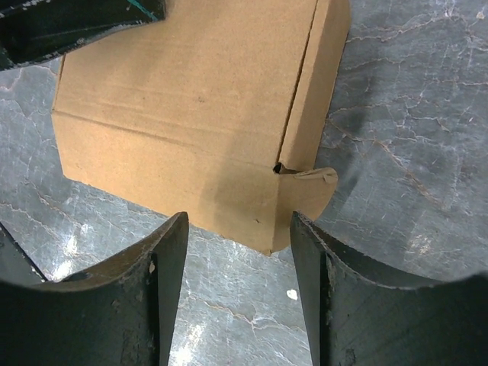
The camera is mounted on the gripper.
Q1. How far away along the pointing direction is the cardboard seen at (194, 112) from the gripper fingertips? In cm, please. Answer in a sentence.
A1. The forward distance from the fingertips along the gripper's pointing direction to the cardboard is 4.7 cm.

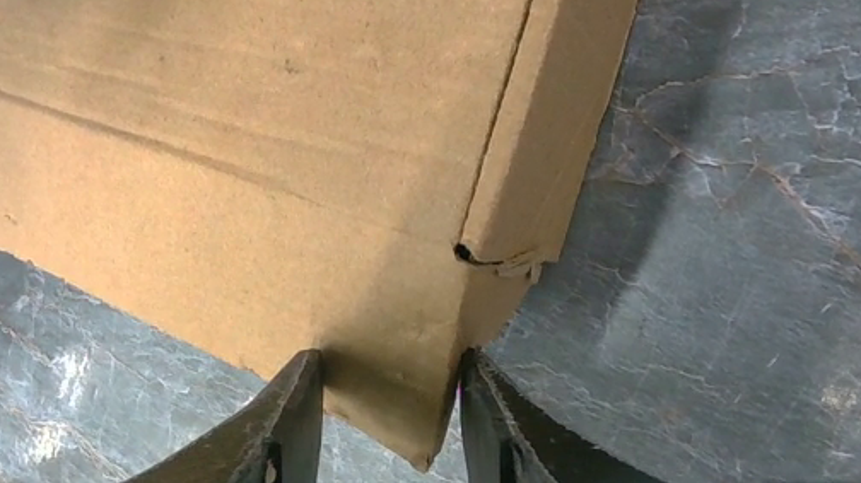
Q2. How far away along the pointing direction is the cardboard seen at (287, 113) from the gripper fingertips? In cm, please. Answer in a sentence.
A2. The forward distance from the fingertips along the gripper's pointing direction to the cardboard is 3.6 cm.

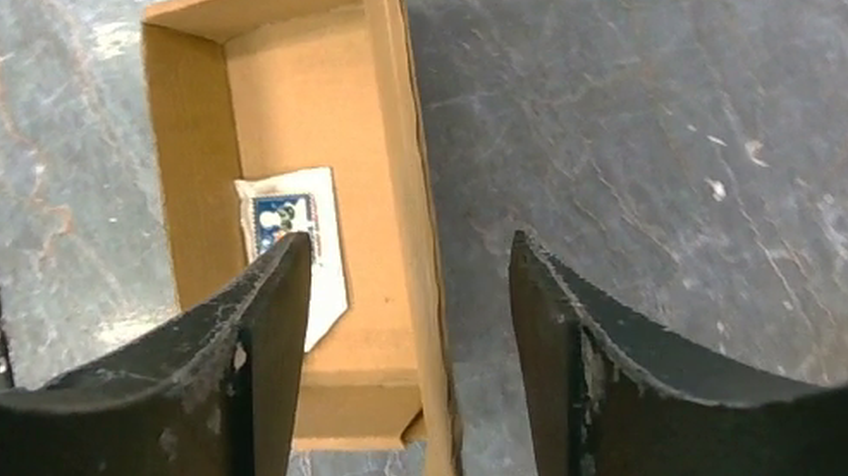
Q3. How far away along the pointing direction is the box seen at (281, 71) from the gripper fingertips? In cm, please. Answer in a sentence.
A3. The forward distance from the fingertips along the gripper's pointing direction to the box is 14.6 cm.

